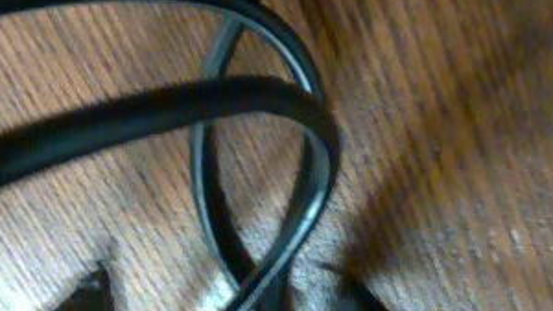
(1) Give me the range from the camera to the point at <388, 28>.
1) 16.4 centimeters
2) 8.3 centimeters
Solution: 2) 8.3 centimeters
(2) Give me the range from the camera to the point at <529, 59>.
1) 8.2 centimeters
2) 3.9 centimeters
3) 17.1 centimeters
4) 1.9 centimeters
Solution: 1) 8.2 centimeters
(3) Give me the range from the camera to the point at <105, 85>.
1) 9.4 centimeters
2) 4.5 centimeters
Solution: 1) 9.4 centimeters
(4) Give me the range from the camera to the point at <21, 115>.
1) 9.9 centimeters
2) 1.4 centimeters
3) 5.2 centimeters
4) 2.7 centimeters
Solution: 1) 9.9 centimeters
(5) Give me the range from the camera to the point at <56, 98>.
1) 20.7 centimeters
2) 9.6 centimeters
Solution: 2) 9.6 centimeters
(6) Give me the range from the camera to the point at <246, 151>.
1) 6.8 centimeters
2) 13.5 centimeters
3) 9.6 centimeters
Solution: 3) 9.6 centimeters
